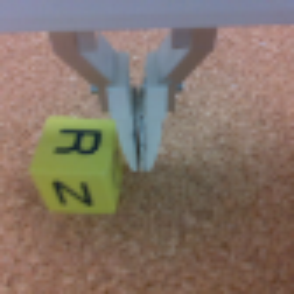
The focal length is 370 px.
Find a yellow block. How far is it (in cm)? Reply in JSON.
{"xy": [78, 166], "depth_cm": 16.1}
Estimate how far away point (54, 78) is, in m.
0.254
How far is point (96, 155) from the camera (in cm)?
16.4
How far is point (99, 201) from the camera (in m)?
0.176
